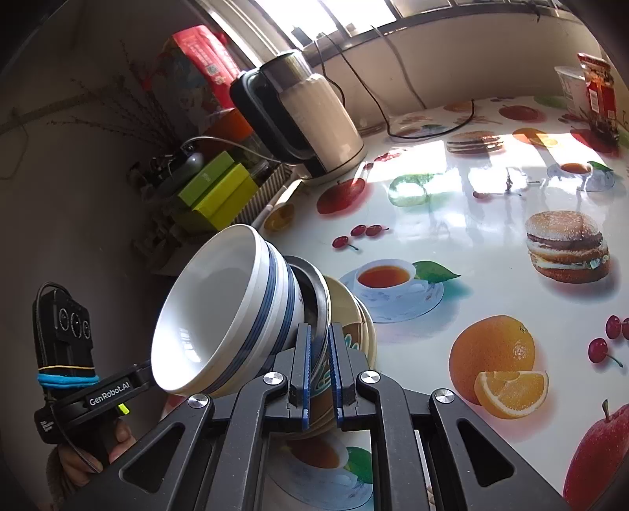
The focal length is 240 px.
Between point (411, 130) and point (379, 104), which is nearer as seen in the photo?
point (411, 130)

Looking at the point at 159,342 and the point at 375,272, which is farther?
the point at 375,272

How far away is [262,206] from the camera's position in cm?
49.7

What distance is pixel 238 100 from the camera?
0.848 feet

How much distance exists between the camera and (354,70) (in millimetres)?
436

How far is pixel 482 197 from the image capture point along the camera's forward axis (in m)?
0.200

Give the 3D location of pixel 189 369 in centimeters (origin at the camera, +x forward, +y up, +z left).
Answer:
(13.4, -6.8, 8.3)

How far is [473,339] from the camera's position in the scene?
5.37 inches

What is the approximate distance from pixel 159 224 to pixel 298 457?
88.4 centimetres

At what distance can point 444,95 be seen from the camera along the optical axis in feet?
1.282

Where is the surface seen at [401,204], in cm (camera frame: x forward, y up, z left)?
(26.2, 7.2, -10.2)

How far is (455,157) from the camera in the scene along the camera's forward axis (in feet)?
0.855

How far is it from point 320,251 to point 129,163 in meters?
1.002

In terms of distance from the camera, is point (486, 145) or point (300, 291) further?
point (486, 145)

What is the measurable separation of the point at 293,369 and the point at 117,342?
3.548 ft

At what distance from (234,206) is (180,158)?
0.602 feet

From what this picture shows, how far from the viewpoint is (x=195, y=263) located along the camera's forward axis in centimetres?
17.1

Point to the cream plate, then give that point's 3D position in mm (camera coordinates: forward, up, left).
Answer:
(354,315), at (169, -34, -29)
